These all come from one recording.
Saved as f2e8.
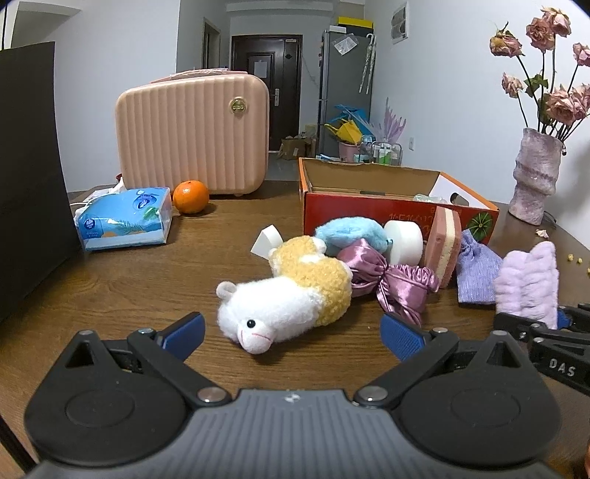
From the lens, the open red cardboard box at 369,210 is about 36 cm away.
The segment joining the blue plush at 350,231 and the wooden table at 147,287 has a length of 23 cm.
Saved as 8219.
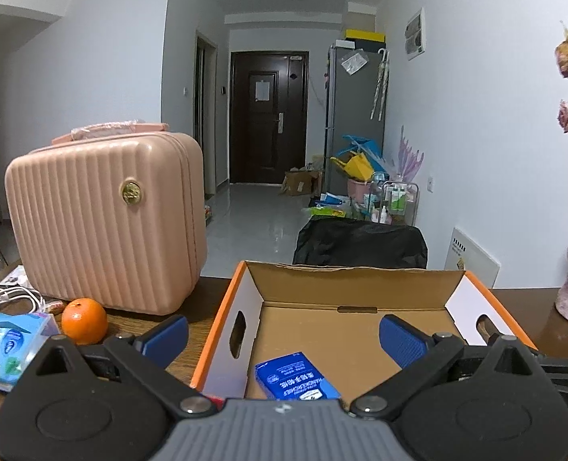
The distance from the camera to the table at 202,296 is 43 cm.
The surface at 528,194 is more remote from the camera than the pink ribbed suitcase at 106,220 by 44 cm.
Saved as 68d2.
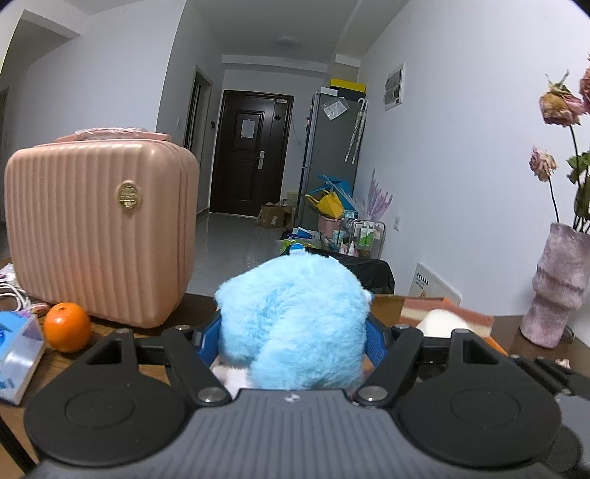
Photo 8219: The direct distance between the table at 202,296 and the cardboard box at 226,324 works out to 17 cm.
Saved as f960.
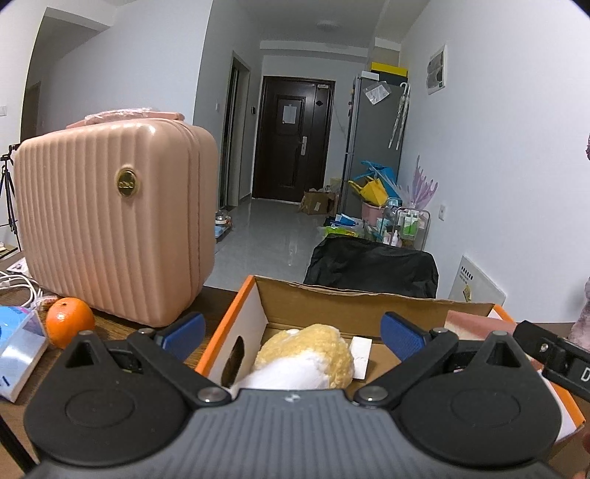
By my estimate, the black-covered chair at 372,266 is 101 cm from the camera.
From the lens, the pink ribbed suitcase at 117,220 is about 23 cm away.
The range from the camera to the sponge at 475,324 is 19 cm.
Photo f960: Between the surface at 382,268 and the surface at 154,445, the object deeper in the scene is the surface at 382,268.
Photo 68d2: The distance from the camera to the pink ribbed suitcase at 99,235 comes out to 26 cm.
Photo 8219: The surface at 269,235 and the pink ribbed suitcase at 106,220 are 241 cm apart.
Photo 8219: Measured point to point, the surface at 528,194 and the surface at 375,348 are 86 cm apart.
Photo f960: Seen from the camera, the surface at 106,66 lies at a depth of 198 cm.
